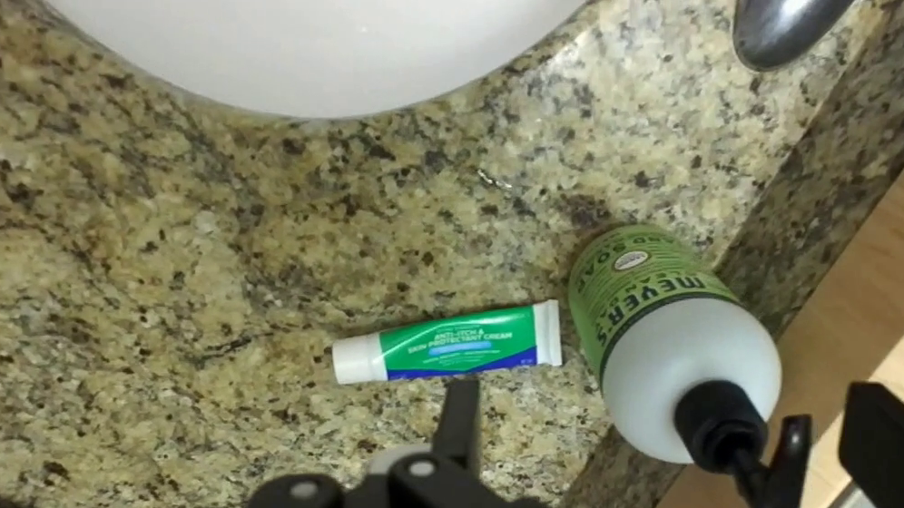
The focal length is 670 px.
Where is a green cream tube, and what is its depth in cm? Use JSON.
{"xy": [456, 343], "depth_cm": 34.0}
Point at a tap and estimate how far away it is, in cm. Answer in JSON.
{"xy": [787, 32], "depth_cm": 30.2}
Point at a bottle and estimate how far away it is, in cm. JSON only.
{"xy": [678, 357], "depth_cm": 22.4}
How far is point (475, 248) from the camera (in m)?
0.334
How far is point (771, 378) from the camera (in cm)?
23.3
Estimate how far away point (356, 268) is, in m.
0.331
